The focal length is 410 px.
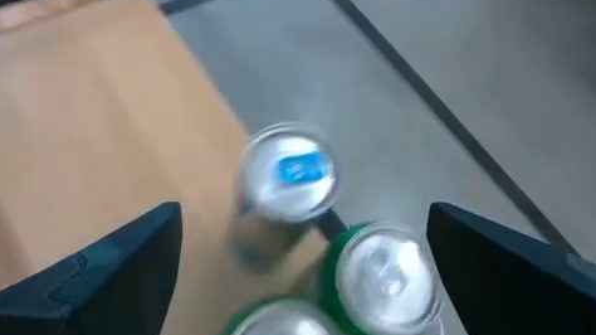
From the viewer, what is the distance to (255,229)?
226 mm

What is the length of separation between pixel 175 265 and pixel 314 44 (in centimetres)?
171.0

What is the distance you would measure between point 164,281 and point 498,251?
7.0 centimetres

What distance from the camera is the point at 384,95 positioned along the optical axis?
5.495 ft

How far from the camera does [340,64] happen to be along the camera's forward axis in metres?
1.70

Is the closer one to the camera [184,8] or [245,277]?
[245,277]

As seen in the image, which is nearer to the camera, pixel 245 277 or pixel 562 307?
pixel 562 307

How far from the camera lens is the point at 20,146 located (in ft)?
1.02

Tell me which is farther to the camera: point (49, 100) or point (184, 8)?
point (184, 8)

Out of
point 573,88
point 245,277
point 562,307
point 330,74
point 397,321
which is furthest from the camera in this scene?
point 573,88

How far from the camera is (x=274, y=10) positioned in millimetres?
1758

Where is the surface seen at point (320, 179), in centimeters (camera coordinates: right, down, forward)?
(1.1, 0.6, 20.4)

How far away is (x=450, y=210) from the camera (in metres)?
0.10

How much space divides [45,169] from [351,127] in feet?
4.38

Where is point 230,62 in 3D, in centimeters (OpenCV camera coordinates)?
(-26.7, -41.5, 159.6)

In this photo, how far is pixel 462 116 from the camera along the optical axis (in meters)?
1.71

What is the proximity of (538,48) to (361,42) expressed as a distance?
2.938 ft

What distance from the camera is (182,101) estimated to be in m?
0.36

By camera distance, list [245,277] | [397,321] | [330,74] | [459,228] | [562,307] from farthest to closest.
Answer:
[330,74], [245,277], [397,321], [459,228], [562,307]

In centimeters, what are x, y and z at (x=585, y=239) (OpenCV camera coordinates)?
(106.3, 26.7, 156.7)

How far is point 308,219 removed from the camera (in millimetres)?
199

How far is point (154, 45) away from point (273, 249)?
0.24 metres

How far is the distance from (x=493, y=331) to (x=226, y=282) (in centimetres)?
24.2
